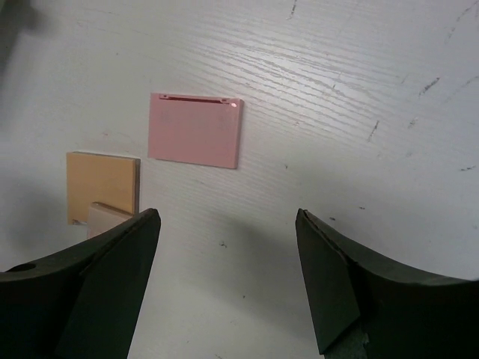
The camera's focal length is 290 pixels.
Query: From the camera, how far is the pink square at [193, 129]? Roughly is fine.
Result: around 0.22 metres
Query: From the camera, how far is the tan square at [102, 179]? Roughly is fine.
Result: around 0.25 metres
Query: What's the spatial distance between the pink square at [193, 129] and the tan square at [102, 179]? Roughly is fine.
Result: around 0.10 metres
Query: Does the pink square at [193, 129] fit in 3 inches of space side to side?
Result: yes
